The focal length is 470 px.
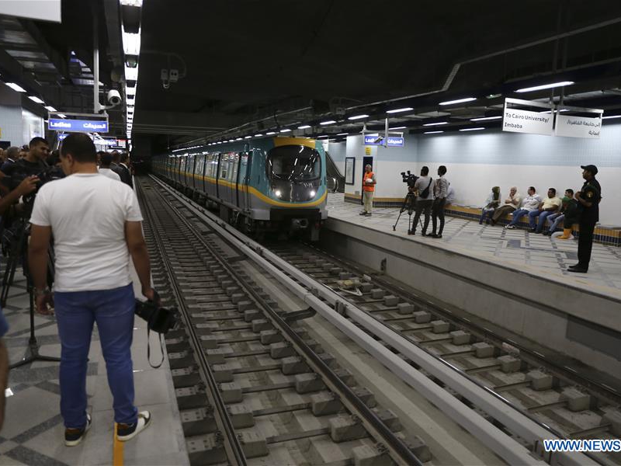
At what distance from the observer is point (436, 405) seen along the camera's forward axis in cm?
365

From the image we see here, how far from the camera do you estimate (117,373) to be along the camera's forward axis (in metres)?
2.76

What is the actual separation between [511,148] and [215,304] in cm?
1154

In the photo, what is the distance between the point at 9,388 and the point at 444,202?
360 inches

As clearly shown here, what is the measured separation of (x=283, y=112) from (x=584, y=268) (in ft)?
36.1

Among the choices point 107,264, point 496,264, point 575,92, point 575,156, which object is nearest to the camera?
point 107,264

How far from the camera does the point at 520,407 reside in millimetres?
4384

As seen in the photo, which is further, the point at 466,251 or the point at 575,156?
the point at 575,156

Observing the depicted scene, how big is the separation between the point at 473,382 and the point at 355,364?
4.40 feet

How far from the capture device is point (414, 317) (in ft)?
22.5

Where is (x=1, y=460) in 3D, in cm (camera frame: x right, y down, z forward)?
(-176, 130, 270)

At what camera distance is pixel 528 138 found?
13999 mm

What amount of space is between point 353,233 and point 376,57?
4.31 meters

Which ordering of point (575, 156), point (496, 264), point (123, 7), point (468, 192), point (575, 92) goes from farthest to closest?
point (468, 192) → point (575, 156) → point (575, 92) → point (496, 264) → point (123, 7)

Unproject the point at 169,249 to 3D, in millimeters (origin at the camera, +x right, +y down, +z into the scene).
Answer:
(-3137, 372, 10488)

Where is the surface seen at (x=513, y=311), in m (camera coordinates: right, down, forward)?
(3.12, 1.21, 7.16)

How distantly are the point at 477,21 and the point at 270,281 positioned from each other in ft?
19.6

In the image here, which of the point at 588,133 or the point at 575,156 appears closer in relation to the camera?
the point at 588,133

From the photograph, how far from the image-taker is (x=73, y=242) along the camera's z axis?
261 cm

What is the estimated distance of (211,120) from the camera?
75.3 feet

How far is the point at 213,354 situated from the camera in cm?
482

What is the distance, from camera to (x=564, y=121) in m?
9.12

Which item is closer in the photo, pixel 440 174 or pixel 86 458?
pixel 86 458
